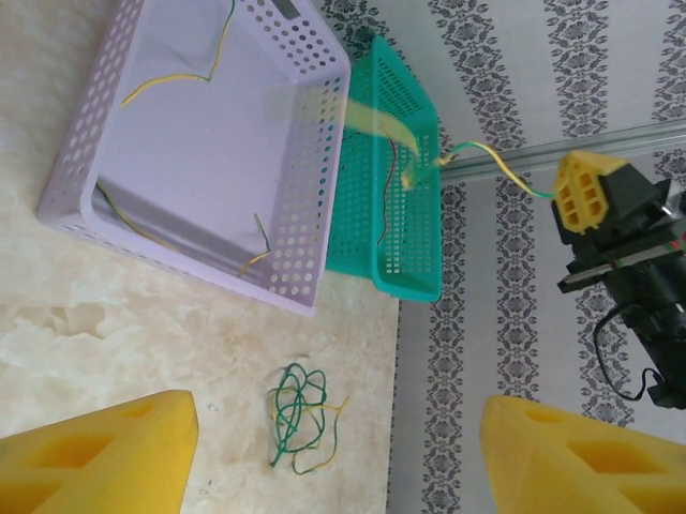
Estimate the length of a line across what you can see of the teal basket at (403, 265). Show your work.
Real size ≈ 34.7 cm
Opposite edges: (384, 40), (384, 291)
Size in pixels = 291 - 40 = 251 px
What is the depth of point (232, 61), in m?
0.468
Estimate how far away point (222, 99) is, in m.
0.452
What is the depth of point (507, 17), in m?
0.566
